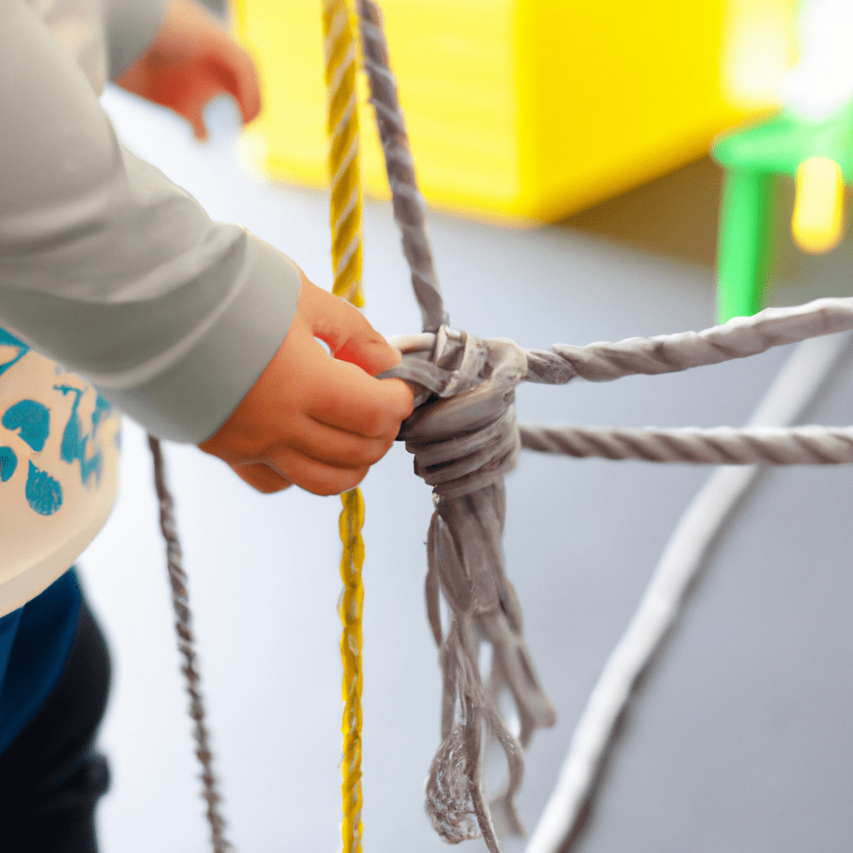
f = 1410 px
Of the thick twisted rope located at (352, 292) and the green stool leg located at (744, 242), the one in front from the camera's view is the thick twisted rope.
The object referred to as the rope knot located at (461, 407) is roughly 5.3 centimeters long.
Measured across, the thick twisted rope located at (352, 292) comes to 0.9 centimeters.
